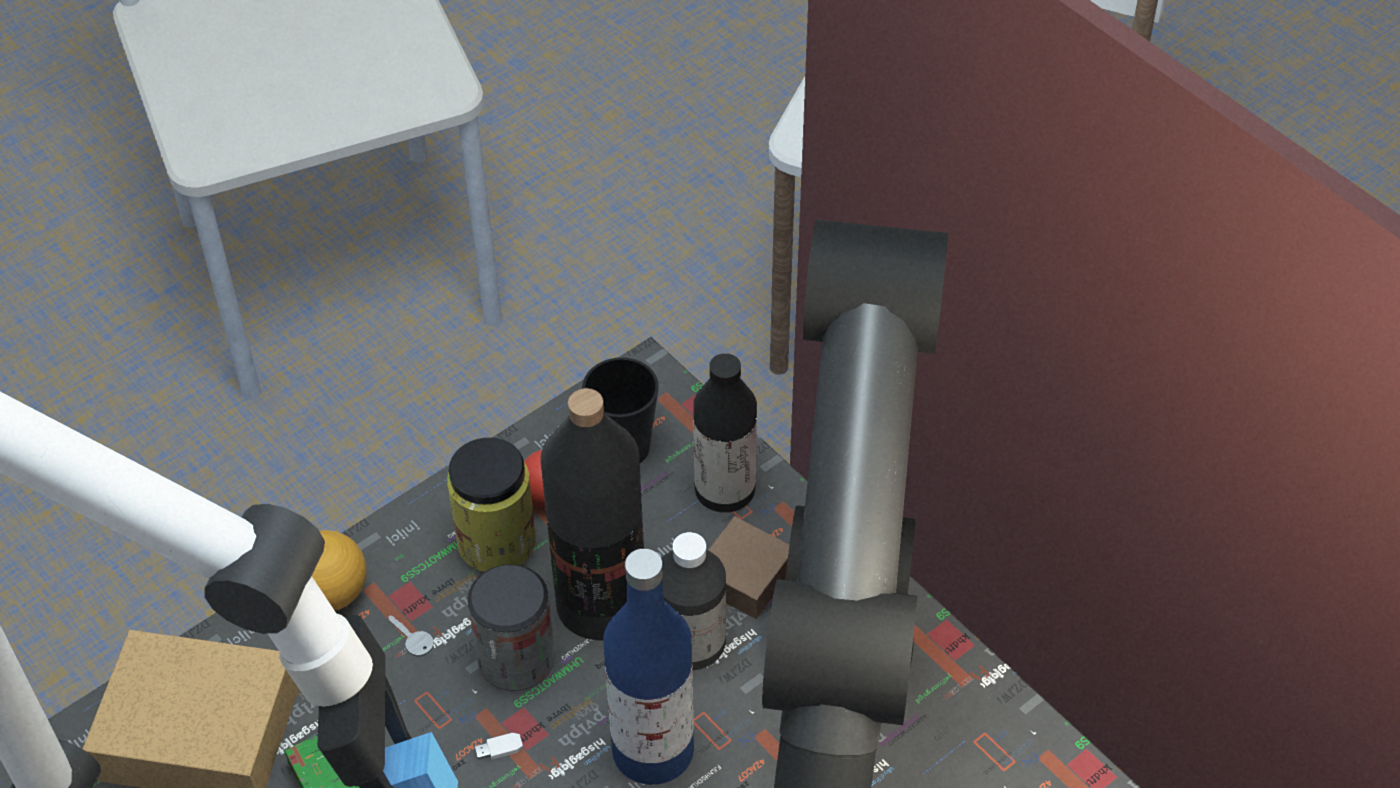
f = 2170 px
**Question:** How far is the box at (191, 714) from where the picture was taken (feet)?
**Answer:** about 6.5 ft

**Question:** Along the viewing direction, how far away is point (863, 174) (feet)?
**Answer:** about 7.4 ft

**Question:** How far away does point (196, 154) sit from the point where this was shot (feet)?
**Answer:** about 9.5 ft

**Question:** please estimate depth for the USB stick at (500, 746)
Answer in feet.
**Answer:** about 6.6 ft

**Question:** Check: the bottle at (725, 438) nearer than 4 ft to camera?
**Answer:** nope

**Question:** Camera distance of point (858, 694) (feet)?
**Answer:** about 5.3 ft

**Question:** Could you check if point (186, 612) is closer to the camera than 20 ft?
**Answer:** yep

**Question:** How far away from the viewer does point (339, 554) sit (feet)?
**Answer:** about 6.8 ft

